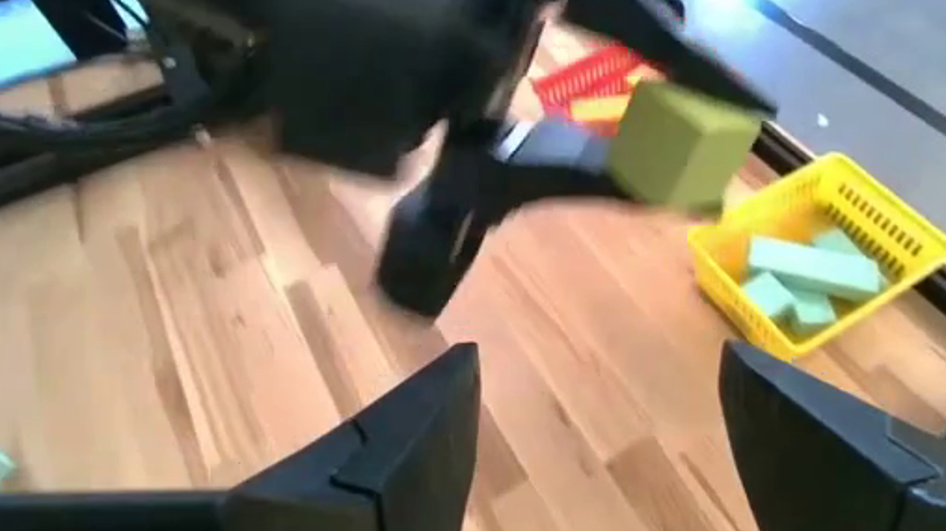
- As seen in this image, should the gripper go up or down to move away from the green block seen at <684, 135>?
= down
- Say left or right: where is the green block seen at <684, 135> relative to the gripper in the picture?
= right
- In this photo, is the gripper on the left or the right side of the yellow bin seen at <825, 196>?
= left
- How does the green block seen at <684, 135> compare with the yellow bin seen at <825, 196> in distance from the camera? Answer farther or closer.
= closer
